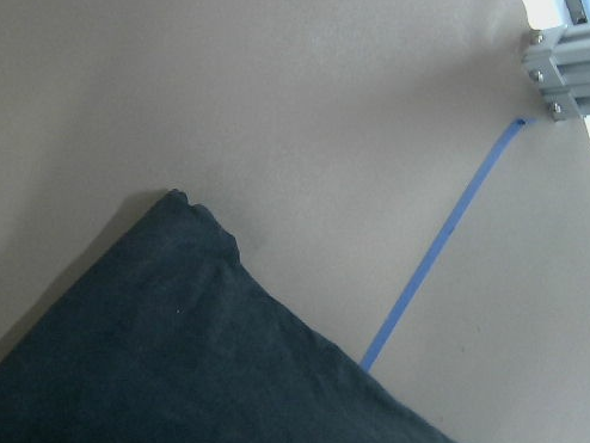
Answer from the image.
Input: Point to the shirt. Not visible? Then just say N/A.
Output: <197, 377>
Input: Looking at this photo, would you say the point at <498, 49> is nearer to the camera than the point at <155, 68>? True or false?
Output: False.
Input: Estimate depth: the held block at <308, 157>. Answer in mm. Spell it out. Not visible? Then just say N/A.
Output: N/A
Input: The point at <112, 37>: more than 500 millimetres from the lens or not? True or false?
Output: False.
